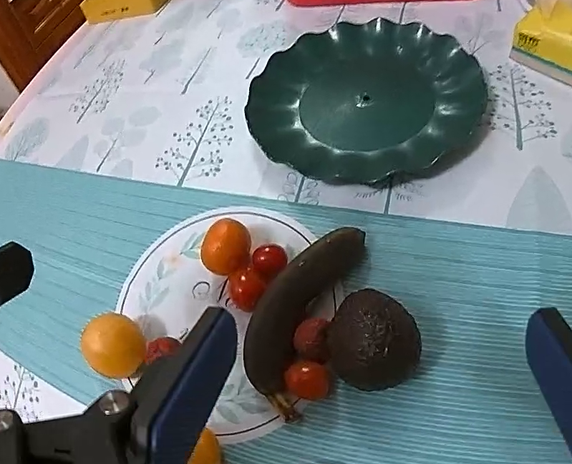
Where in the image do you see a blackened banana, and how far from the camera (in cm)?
(301, 299), 30.7 cm

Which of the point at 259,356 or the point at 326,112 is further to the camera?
the point at 326,112

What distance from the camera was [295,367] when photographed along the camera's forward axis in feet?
0.947

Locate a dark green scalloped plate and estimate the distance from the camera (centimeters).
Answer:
[367, 103], 41.8 centimeters

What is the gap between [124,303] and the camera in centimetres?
37.4

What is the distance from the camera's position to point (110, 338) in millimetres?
310

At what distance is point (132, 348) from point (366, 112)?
11.90 inches

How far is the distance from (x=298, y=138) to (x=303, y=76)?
92 millimetres

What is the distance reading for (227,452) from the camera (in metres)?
0.287

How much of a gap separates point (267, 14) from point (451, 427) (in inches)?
21.94

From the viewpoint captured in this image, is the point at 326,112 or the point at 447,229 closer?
the point at 447,229

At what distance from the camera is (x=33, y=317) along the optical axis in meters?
0.393

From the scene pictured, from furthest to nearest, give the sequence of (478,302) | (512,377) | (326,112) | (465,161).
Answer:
1. (326,112)
2. (465,161)
3. (478,302)
4. (512,377)

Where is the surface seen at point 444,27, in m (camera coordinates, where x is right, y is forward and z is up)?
(0.187, 0.470, 0.253)

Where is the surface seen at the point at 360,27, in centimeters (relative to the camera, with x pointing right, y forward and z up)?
(8.0, 46.7, 23.9)

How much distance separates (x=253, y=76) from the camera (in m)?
0.494

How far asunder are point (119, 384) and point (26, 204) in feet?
0.938

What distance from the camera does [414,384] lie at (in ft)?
0.919

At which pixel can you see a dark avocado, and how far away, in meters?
[374, 339], 0.253 meters

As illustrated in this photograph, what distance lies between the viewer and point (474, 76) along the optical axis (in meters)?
0.382
